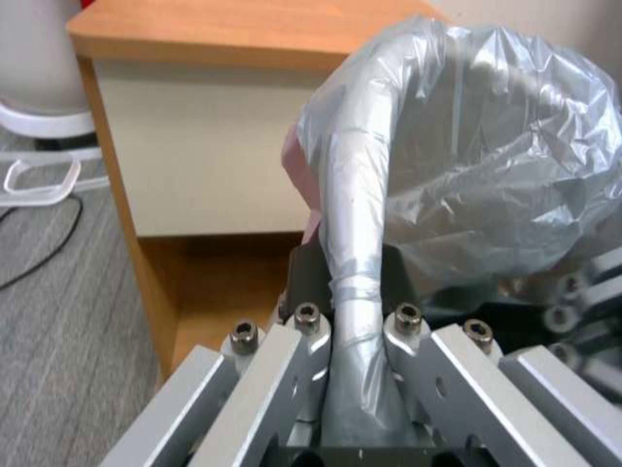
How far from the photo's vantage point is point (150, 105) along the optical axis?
274mm

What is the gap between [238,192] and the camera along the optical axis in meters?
0.34

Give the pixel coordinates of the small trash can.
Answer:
[363,213]

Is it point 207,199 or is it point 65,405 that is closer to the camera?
point 207,199

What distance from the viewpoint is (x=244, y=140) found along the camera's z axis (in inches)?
12.07

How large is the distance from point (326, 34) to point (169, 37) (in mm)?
136

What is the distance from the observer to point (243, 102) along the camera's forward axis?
286 mm

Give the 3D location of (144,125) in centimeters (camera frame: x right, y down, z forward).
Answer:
(-14.9, -7.2, 28.2)

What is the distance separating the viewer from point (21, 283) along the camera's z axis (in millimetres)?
627

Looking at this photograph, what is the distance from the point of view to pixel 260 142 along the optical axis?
31.0 cm

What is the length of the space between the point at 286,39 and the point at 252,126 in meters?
0.07

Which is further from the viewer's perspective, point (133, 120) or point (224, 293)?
point (224, 293)

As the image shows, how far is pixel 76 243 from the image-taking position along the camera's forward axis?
70.3cm

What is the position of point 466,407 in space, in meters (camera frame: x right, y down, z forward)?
(0.035, 0.030, 0.071)

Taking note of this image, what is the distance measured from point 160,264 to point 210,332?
138 millimetres

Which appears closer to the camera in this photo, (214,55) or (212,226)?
(214,55)

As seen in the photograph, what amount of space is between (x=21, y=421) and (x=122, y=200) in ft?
1.26

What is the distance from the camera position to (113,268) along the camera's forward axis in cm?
67.6
